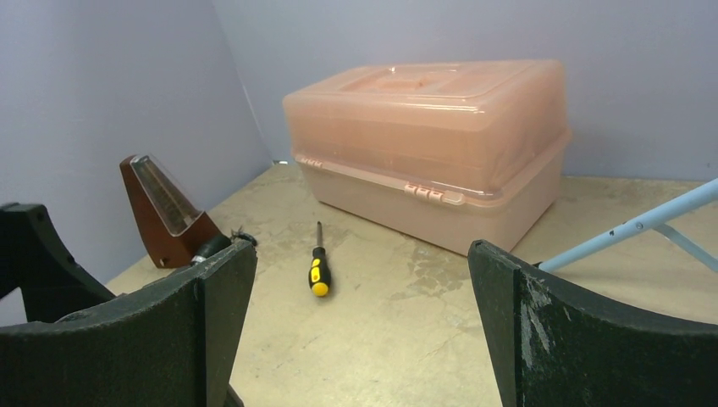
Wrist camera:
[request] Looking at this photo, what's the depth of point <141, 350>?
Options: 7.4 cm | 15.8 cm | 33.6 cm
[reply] 7.4 cm
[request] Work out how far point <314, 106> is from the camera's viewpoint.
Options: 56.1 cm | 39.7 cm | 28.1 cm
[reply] 56.1 cm
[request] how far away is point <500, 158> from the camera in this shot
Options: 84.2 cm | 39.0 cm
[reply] 39.0 cm
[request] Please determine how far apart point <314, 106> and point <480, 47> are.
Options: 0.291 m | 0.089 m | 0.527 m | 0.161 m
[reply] 0.291 m
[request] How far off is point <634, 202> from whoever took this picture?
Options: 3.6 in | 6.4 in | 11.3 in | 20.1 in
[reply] 20.1 in
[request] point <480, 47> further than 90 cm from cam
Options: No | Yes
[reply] No
